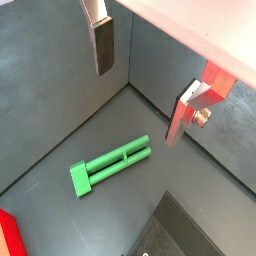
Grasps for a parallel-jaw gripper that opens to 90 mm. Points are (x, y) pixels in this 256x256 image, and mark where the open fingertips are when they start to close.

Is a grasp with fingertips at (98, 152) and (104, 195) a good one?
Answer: Yes

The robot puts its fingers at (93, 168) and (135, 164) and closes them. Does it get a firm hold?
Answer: No

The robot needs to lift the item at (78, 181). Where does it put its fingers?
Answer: [[107, 192], [120, 144]]

